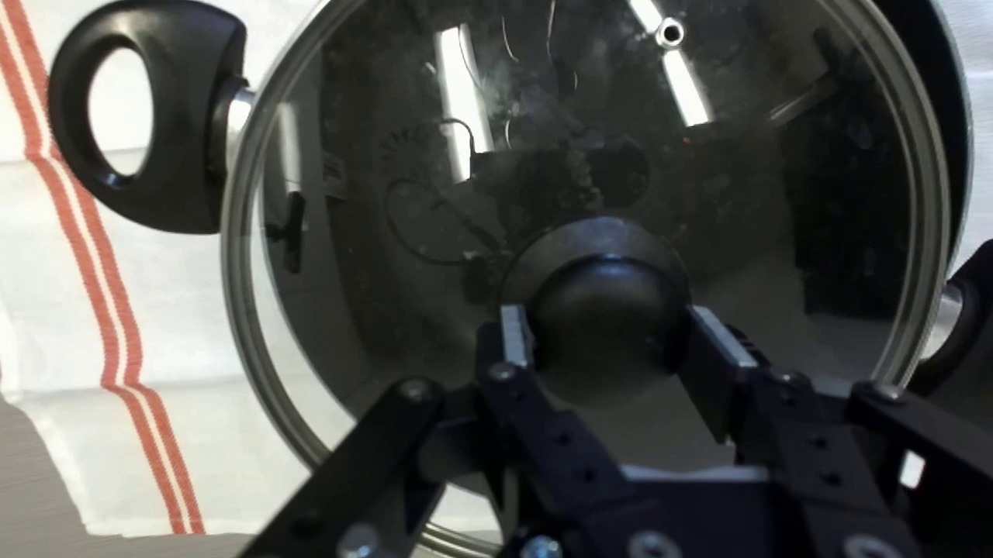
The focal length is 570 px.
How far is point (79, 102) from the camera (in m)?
0.208
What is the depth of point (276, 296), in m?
0.217
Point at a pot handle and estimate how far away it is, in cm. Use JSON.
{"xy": [184, 36], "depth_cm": 20.7}
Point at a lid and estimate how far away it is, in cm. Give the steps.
Pixel: (711, 129)
Endpoints: (224, 245), (938, 147)
Size in pixels = sqrt((938 - 224)^2 + (245 - 147)^2) = 721 px
Physical size: about 25.6 cm
Distance = focal length * physical size / size in pixels = 570 * 25.6 / 721 = 20.2 cm
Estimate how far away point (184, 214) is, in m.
0.226
